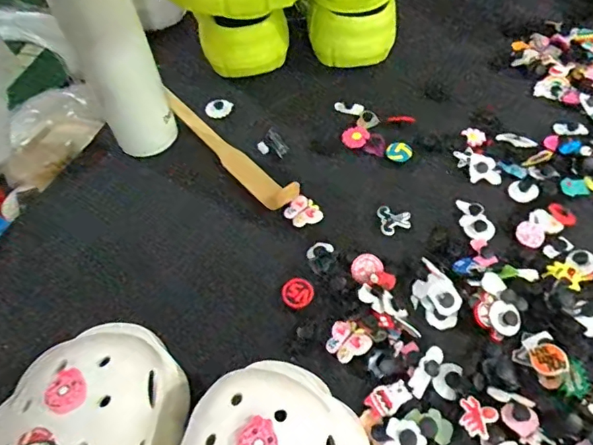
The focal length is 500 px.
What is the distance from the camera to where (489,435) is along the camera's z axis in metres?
0.329

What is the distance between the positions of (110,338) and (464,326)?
0.257m

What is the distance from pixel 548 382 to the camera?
0.347 metres

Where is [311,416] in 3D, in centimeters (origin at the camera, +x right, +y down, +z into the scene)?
(0.9, 11.3, 29.2)

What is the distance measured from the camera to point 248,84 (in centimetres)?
56.5

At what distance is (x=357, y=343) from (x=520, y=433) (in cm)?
12.0

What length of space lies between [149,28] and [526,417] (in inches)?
28.60

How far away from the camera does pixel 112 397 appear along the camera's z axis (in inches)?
11.58

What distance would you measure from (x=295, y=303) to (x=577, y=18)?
0.504 m

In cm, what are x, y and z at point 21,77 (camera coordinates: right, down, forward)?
(-39.7, -21.0, 71.9)

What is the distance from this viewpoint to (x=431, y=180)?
0.475 meters

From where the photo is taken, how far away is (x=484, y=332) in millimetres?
378

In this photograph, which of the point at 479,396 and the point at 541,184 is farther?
the point at 541,184

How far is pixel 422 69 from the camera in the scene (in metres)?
0.573

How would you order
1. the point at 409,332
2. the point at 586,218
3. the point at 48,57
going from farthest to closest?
the point at 48,57 > the point at 586,218 > the point at 409,332

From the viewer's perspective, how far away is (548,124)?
1.700 feet

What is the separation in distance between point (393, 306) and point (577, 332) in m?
0.138

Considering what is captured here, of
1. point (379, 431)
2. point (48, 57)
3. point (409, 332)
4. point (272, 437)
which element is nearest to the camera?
point (272, 437)

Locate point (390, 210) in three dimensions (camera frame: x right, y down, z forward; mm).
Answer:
(86, -11, 450)

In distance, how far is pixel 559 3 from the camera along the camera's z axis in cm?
59.8

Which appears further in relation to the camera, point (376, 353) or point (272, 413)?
point (376, 353)

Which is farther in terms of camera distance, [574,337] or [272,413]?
[574,337]

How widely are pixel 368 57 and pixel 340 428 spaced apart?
42.1 centimetres
